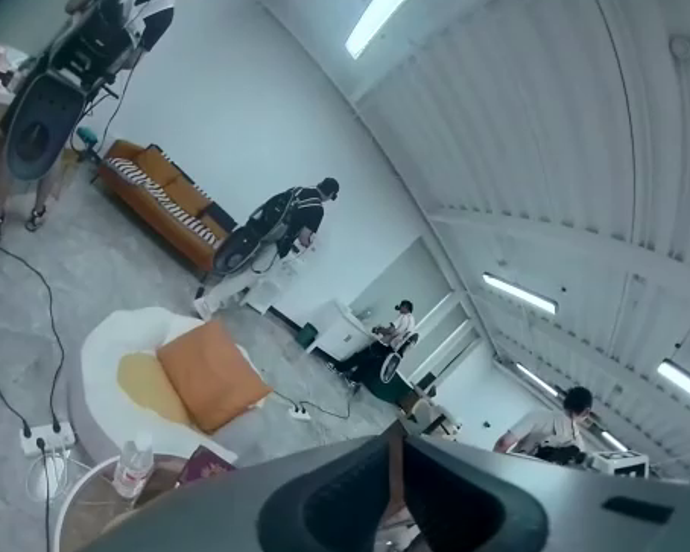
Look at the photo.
### Give me the range from the camera to pixel column 335, row 321. Don't use digits.
Ten feet

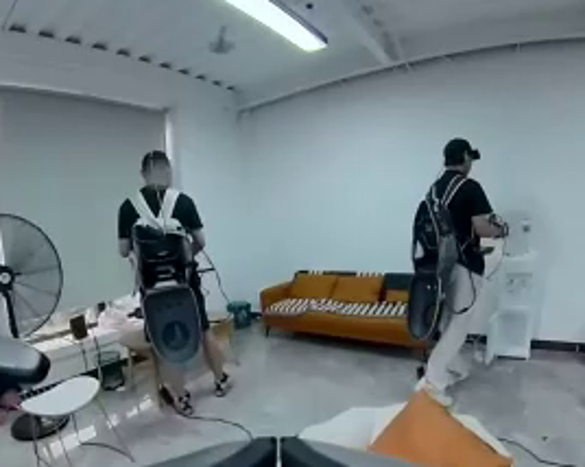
### Give me the range from the camera to pixel column 304, row 225. Don't use digits.
Thirteen feet

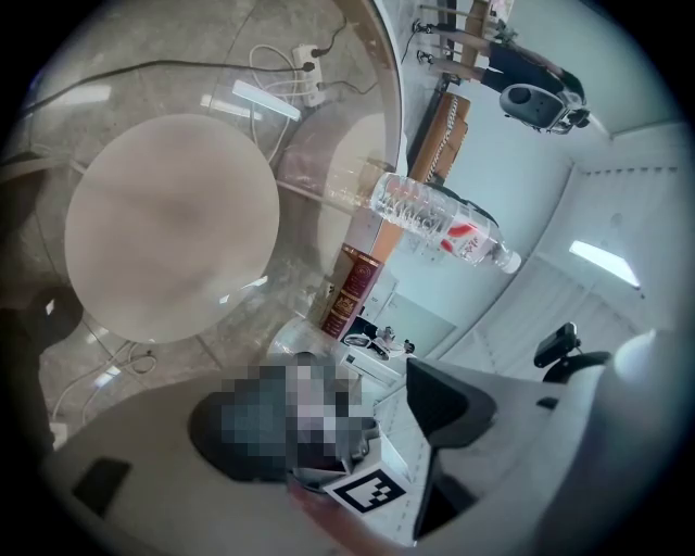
### Give me the range from the camera to pixel column 443, row 346. Don't use digits.
Eleven feet

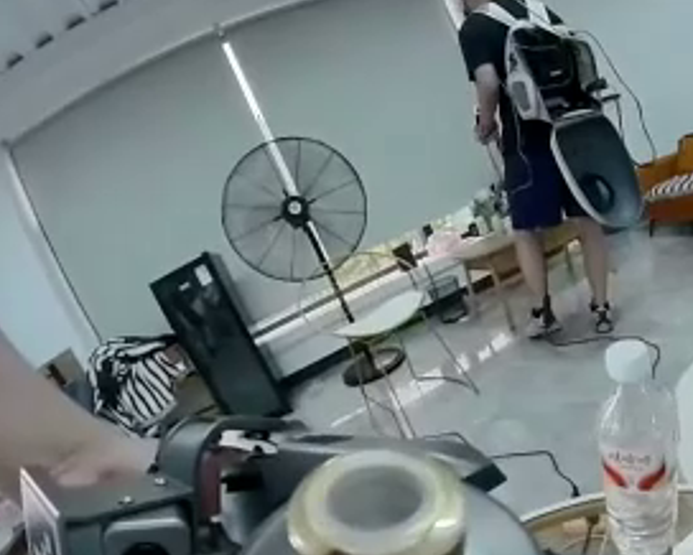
### Give me the range from the camera to pixel column 633, row 67. Don't use digits.
Nine feet

